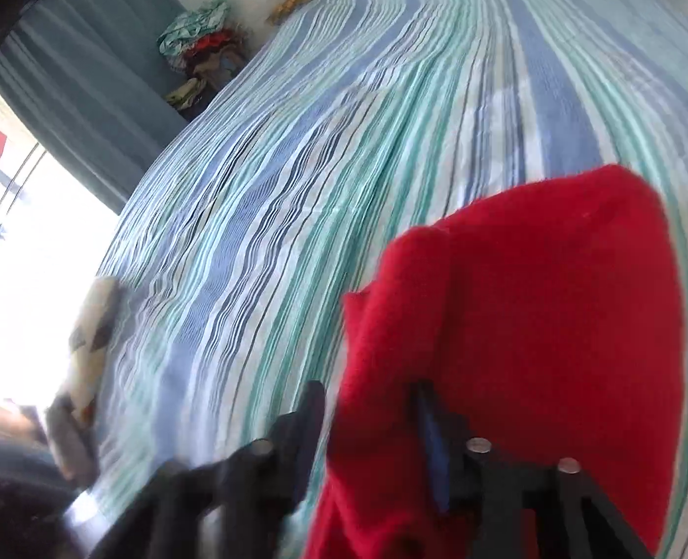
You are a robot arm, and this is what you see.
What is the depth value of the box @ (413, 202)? No box in view, so I can't say.
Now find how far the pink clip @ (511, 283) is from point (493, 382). There isn't a pink clip in this view.
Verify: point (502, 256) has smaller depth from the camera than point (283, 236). Yep.
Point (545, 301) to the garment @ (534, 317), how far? Roughly 1.0 centimetres in a straight line.
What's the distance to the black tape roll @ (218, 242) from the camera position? I can't see the black tape roll here.
